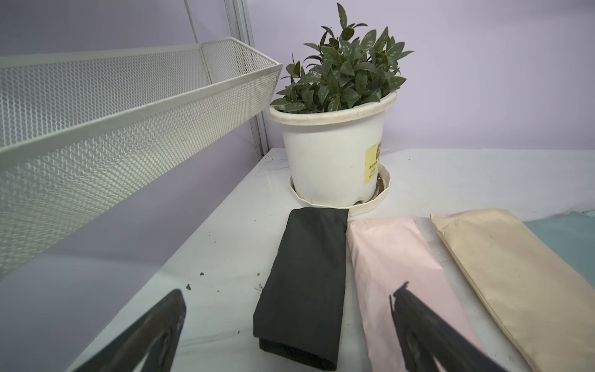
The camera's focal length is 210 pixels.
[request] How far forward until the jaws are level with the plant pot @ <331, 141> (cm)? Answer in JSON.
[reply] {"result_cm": 17.0}
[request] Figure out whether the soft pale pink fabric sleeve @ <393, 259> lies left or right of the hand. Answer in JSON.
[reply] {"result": "right"}
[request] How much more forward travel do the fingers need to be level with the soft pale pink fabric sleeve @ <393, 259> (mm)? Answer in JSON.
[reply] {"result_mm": 92}
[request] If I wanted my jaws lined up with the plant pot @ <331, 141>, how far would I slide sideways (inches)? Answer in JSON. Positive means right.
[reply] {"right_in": 1.7}
